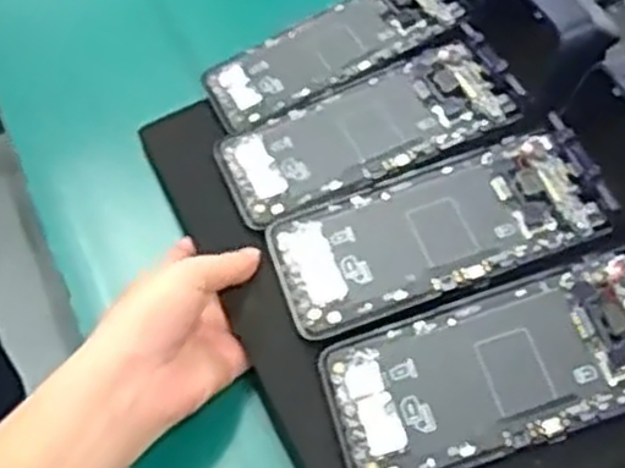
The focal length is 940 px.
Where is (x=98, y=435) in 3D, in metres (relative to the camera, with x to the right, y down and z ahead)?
(-0.092, 0.088, 0.419)

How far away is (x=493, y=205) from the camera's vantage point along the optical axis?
1.540 ft

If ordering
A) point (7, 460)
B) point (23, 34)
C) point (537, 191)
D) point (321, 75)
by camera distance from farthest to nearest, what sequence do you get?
point (23, 34)
point (321, 75)
point (537, 191)
point (7, 460)

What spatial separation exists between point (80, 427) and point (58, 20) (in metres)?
0.45

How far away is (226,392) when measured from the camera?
47.3 cm

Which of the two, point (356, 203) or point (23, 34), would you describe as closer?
point (356, 203)

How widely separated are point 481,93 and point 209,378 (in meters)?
0.21

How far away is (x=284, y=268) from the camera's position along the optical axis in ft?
1.56

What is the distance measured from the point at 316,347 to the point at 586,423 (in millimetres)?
131

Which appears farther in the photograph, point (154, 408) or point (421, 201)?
point (421, 201)

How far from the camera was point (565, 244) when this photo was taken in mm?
445

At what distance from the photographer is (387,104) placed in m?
0.54

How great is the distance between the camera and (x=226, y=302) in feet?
1.59

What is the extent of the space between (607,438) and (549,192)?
131 mm

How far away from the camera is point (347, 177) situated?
1.662 ft

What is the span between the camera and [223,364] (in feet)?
1.52

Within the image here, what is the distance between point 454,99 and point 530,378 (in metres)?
0.18

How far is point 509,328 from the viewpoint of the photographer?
1.391ft

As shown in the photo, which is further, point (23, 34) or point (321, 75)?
point (23, 34)

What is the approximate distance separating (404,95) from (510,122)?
67 millimetres

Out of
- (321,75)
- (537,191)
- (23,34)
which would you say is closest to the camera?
(537,191)

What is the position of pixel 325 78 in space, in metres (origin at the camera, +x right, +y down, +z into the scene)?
(0.009, -0.092, 0.570)

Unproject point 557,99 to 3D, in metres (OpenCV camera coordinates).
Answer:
(0.130, -0.072, 0.493)
